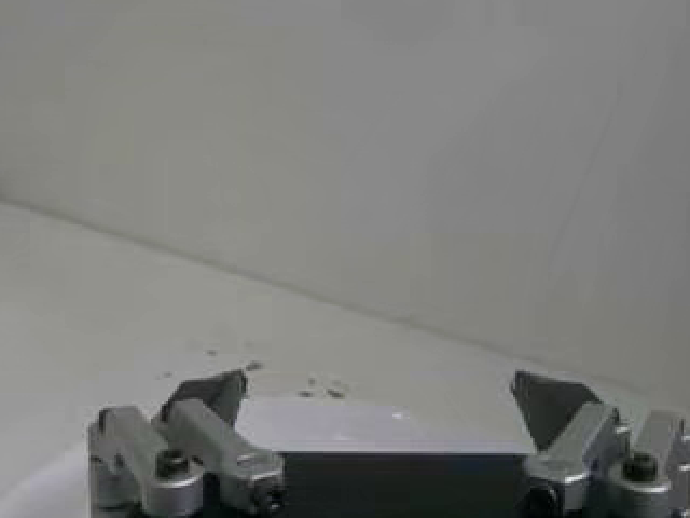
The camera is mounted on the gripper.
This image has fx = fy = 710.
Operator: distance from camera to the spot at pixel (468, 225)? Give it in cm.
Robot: I'd say 55.8 cm.
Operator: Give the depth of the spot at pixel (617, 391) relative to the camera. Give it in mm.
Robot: 552 mm, roughly.
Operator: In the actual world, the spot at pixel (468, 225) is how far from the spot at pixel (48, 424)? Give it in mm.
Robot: Best guess: 336 mm.
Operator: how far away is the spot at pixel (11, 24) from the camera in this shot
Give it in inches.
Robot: Estimated at 24.2 in.
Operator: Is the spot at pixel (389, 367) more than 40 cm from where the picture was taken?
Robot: yes
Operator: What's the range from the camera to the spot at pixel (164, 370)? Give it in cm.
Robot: It's about 43.1 cm away.
